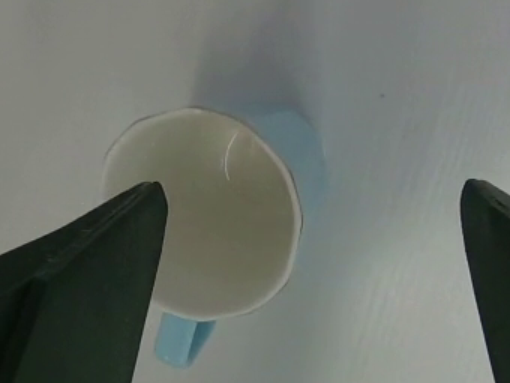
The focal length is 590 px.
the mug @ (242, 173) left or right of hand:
Left.
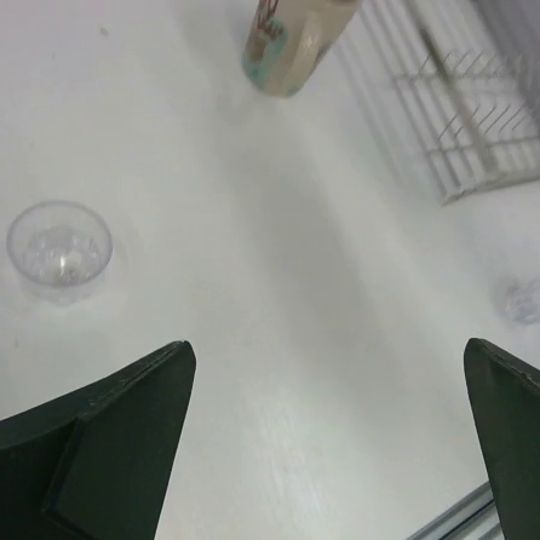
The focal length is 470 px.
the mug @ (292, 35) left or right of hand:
Left.
